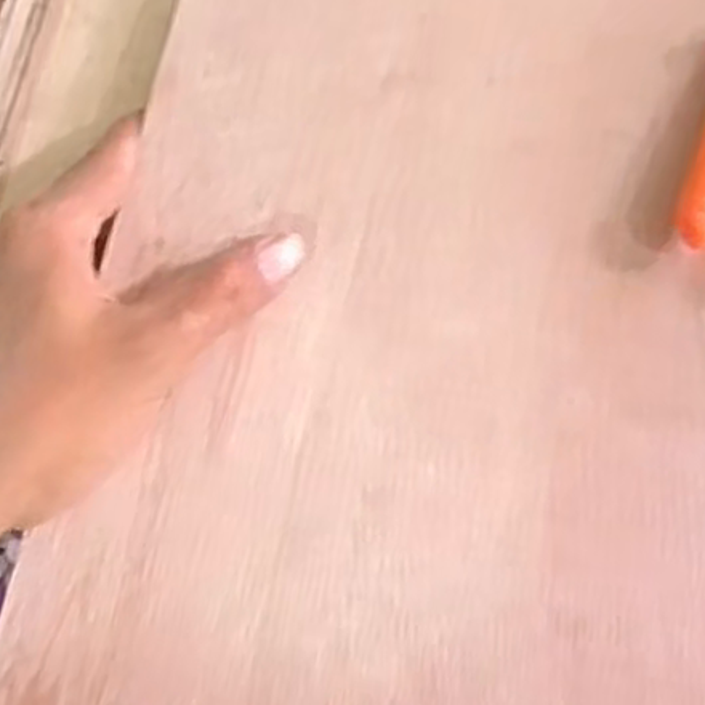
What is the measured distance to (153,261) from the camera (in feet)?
1.147

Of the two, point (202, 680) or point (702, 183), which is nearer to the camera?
point (202, 680)

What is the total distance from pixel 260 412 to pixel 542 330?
95 mm

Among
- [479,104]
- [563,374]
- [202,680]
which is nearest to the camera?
[202,680]

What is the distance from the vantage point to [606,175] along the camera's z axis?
38.4 cm

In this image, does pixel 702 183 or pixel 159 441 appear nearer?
pixel 159 441

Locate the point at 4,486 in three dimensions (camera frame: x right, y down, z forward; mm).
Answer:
(-97, 37, 294)

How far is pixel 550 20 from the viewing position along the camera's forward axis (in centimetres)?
40.9

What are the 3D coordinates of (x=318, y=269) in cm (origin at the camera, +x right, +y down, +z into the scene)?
(-1.2, -2.7, 35.6)

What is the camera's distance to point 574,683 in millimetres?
311

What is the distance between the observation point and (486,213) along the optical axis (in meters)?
0.372

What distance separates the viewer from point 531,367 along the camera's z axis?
13.84 inches

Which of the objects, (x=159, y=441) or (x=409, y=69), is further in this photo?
(x=409, y=69)

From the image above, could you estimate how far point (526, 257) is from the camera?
0.367 metres

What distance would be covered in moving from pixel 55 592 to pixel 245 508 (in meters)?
0.060

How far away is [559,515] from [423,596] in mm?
49

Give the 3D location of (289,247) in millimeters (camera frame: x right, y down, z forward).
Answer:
(-21, -33, 344)

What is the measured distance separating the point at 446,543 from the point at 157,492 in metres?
0.086

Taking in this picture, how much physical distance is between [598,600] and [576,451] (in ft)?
0.150

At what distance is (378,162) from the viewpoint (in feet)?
1.236

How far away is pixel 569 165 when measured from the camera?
0.384m

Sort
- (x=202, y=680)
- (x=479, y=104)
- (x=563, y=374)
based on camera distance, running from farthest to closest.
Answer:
1. (x=479, y=104)
2. (x=563, y=374)
3. (x=202, y=680)
